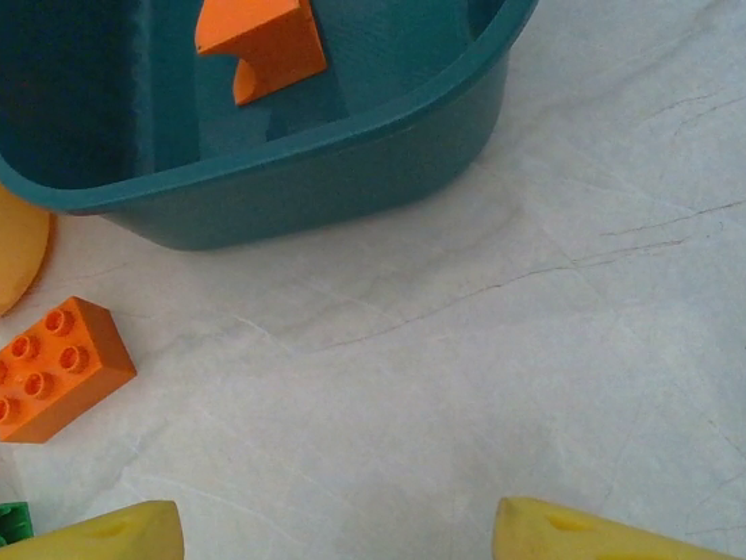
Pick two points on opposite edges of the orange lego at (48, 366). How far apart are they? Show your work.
Actual span ≈ 3.5 cm
Opposite edges: (24, 333), (82, 413)
Span in pixels = sqrt((82 - 24)^2 + (413 - 333)^2) = 99 px
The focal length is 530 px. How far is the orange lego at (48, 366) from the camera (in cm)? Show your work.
Distance = focal length * actual span / span in pixels = 530 * 3.5 / 99 = 18.7 cm
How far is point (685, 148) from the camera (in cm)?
15.9
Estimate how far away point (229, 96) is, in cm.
21.2
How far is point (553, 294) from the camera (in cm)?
16.0
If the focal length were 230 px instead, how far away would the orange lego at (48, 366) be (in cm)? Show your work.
Distance = focal length * actual span / span in pixels = 230 * 3.5 / 99 = 8.1 cm
